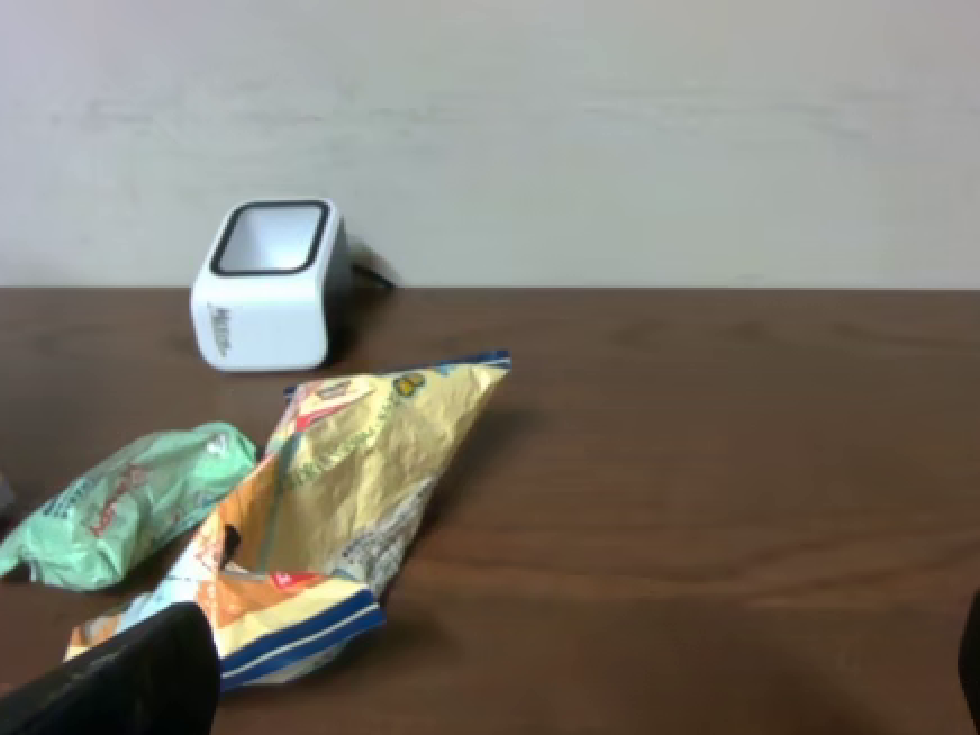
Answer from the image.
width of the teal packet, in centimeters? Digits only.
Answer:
5
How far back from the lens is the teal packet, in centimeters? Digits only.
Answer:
34
